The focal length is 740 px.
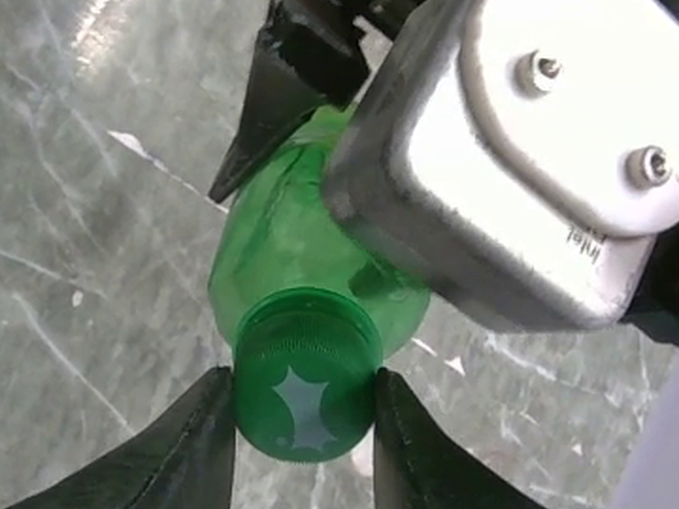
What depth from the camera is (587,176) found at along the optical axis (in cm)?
9.4

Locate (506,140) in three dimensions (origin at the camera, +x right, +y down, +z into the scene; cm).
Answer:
(2.0, -1.4, 9.0)

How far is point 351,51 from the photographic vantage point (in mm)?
143

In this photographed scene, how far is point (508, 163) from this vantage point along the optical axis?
0.092 m

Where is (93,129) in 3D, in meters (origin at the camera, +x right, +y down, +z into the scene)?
(-0.128, -0.065, 0.386)

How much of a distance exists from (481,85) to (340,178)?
23 millimetres

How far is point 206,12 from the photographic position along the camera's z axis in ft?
1.350

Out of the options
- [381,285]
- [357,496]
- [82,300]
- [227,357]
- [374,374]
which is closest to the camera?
[374,374]

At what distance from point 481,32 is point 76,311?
1.142 feet

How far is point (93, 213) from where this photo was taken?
0.392 m

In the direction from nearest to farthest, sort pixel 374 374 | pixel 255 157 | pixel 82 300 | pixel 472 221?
1. pixel 472 221
2. pixel 374 374
3. pixel 255 157
4. pixel 82 300

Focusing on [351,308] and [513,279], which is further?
[351,308]

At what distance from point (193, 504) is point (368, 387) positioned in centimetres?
5.6

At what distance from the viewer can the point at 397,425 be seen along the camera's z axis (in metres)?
0.109

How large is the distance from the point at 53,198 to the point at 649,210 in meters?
0.339

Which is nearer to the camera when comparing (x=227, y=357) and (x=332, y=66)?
(x=332, y=66)

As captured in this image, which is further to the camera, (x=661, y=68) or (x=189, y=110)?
(x=189, y=110)

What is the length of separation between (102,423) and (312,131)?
272mm

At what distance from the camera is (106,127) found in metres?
0.390

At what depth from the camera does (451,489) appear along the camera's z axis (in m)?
0.085

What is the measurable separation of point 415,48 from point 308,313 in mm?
64

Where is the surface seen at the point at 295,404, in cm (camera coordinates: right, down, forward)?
(-0.9, 2.9, 14.2)

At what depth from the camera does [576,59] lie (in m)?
0.095
